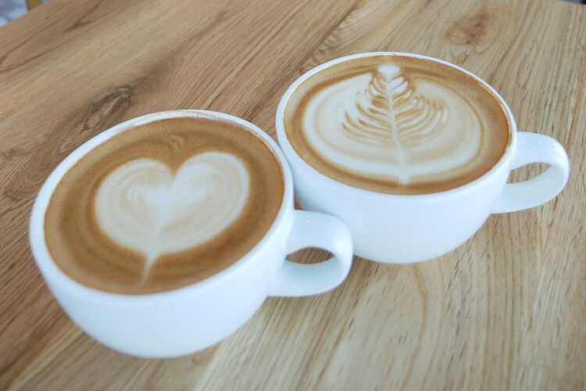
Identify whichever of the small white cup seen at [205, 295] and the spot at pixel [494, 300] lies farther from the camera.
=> It's the spot at pixel [494, 300].
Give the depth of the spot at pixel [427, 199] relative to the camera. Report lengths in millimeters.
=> I'd estimate 300 millimetres.
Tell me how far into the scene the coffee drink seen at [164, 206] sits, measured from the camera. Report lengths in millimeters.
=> It's 311 millimetres away.
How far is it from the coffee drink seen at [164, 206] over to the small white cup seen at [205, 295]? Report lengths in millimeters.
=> 50 millimetres
